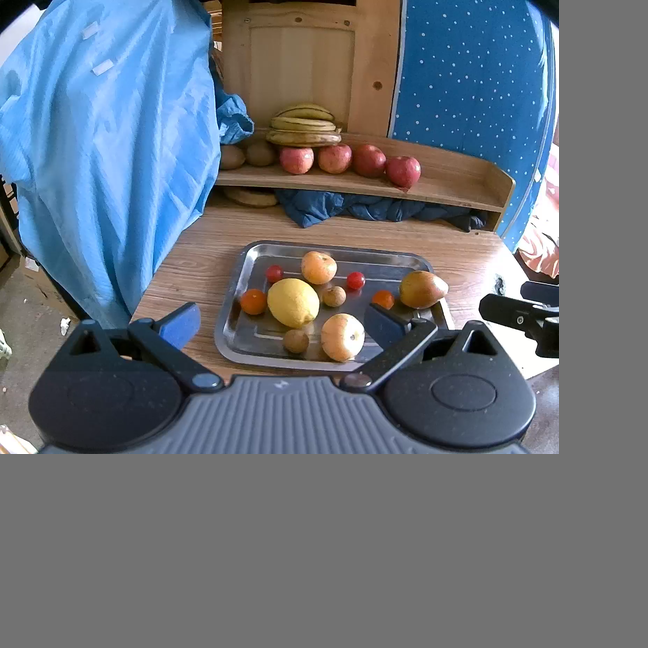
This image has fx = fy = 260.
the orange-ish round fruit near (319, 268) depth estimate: 33 centimetres.
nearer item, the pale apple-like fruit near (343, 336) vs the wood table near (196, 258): The pale apple-like fruit.
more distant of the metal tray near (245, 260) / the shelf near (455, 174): The shelf.
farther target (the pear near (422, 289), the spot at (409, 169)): The spot at (409, 169).
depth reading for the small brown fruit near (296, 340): 27 centimetres.
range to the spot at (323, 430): 4 centimetres.
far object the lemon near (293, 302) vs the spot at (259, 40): The spot at (259, 40).
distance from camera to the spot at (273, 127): 47 centimetres.
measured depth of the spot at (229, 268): 38 centimetres.
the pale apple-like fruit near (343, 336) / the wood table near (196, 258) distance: 25 centimetres.
